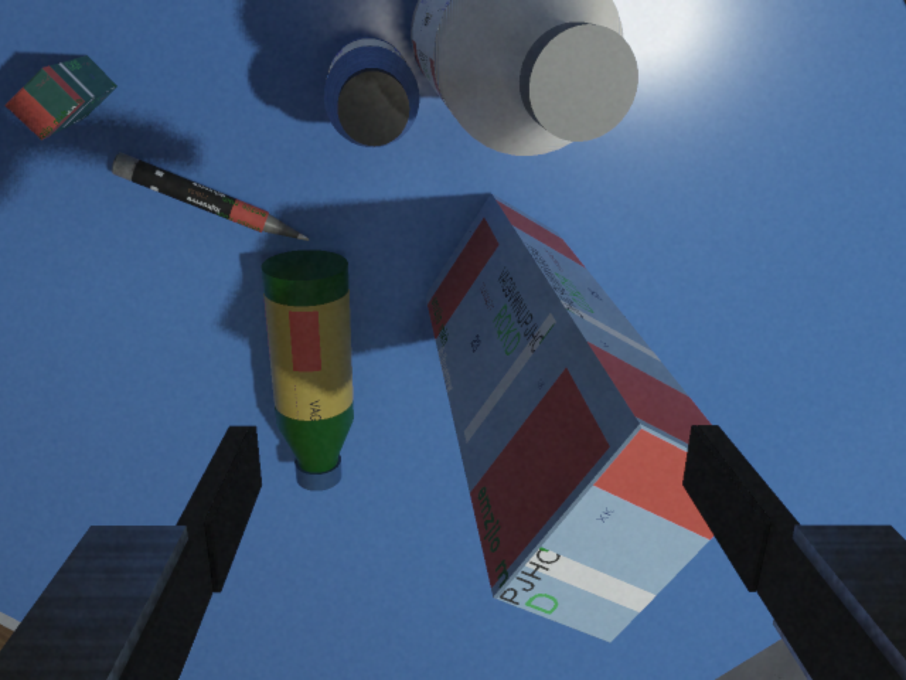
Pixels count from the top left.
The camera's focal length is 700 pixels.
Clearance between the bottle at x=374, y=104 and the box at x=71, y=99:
10.9 cm
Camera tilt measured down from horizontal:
62°
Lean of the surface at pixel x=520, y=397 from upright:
0°
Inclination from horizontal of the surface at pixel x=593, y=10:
64°
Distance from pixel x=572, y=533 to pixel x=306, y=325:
21.5 cm
